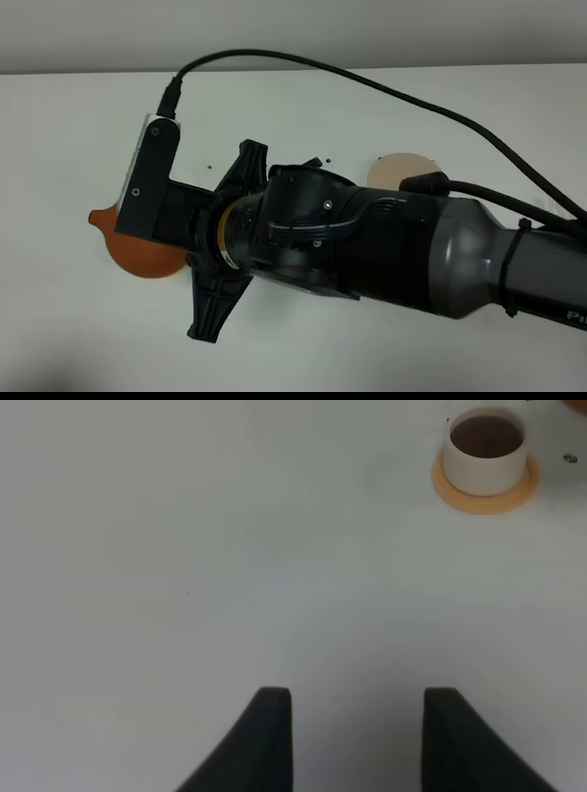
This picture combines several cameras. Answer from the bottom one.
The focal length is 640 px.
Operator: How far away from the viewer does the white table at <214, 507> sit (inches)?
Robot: 18.1 in
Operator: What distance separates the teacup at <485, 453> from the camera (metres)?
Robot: 0.442 m
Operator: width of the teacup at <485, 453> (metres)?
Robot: 0.053 m
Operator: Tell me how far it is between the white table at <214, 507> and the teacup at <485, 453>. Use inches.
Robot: 7.6 in
